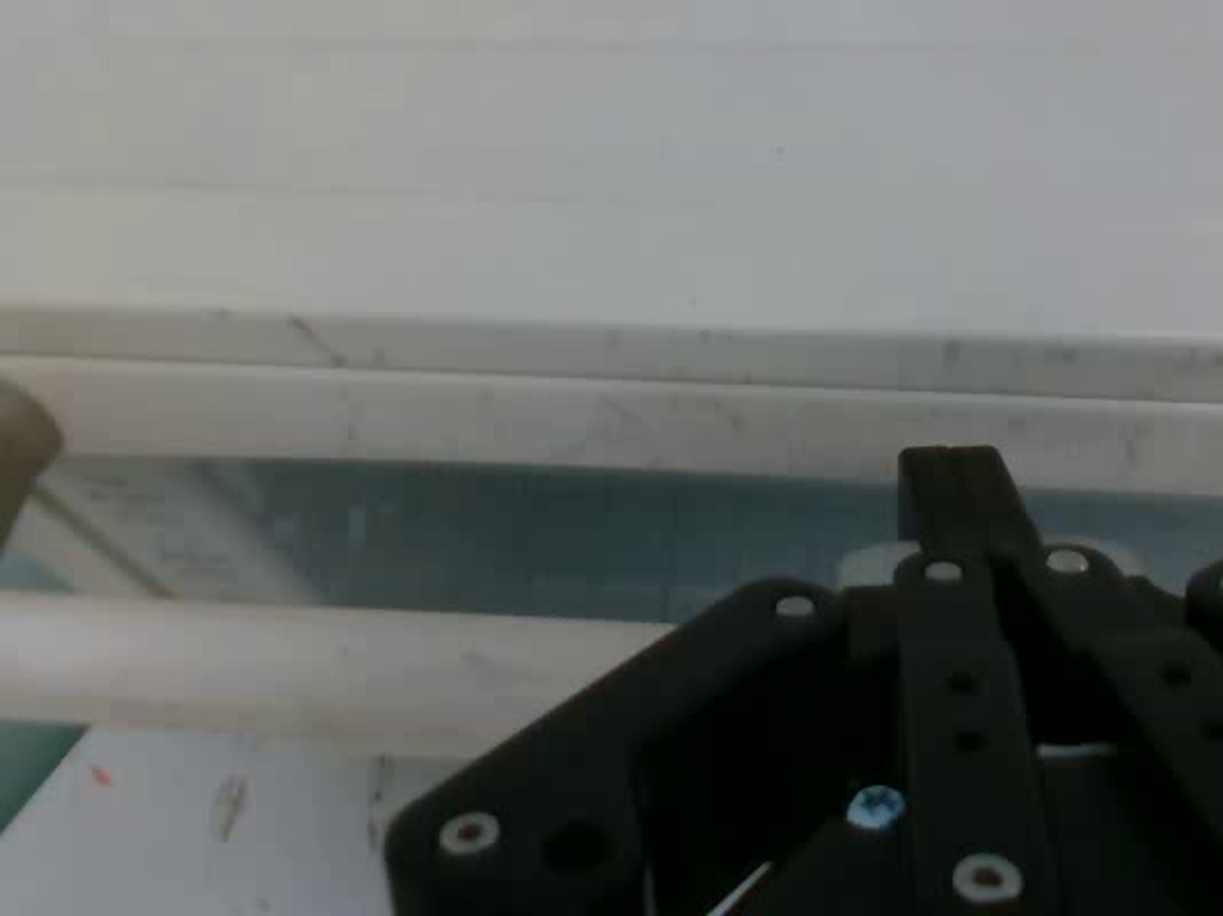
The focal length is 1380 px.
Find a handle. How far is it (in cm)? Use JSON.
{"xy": [278, 653], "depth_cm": 19.8}
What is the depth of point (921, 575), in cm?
14.9
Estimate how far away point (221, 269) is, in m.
0.209
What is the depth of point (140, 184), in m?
0.217
